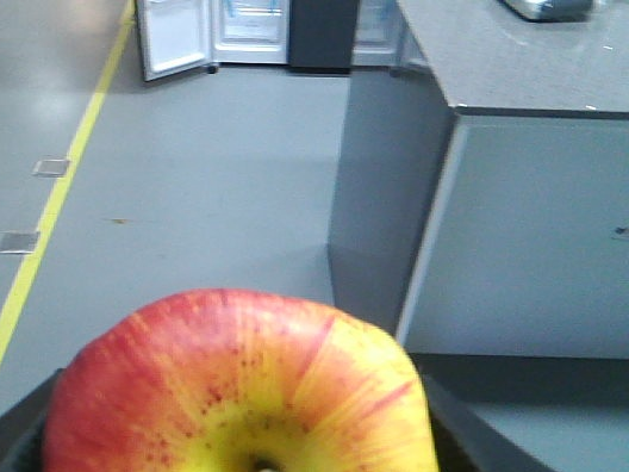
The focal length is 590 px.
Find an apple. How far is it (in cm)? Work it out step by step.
Location: (238, 429)
Opposite edges: (45, 430), (430, 430)
Span in the image = 430 - 45 = 385 px
Actual span ≈ 5.8 cm
Distance from the camera = focal length × actual span / span in the image = 590 × 5.8 / 385 = 8.9 cm
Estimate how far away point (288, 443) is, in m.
0.089
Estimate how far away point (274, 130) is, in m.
2.515
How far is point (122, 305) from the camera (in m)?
1.760
